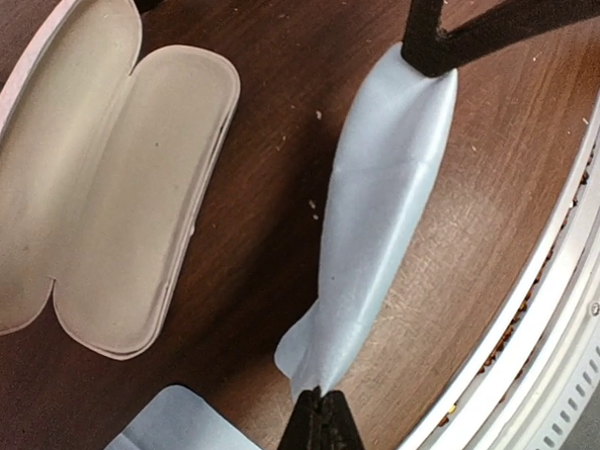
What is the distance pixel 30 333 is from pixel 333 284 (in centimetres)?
18.0

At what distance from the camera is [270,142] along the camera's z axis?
17.7cm

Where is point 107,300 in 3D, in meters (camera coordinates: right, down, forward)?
(-0.099, 0.038, 0.153)

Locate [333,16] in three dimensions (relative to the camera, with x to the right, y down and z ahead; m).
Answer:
(0.020, -0.136, 0.193)

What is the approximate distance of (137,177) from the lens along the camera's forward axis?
6.52 inches

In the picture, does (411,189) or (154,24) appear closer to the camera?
(411,189)

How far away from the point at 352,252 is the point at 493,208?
0.435 feet

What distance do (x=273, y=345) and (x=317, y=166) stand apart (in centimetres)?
9.5

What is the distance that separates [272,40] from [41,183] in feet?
0.49

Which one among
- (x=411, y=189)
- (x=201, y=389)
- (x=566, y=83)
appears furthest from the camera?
(x=566, y=83)

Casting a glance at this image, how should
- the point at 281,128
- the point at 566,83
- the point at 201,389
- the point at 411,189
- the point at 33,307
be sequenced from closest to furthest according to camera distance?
the point at 411,189, the point at 33,307, the point at 201,389, the point at 281,128, the point at 566,83

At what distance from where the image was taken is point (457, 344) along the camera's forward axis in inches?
6.75

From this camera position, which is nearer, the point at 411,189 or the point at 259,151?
the point at 411,189

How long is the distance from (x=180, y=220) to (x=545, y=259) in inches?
9.05

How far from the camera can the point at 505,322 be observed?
0.576 ft

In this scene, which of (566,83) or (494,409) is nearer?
(494,409)

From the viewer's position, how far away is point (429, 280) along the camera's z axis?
0.574 ft

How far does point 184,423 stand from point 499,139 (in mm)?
253

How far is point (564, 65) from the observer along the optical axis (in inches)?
8.38

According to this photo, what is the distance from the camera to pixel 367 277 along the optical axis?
9.3cm

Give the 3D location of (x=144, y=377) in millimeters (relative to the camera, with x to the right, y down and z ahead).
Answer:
(-83, 79, 154)

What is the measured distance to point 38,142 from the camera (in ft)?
0.41

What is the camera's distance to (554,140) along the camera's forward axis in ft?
0.65
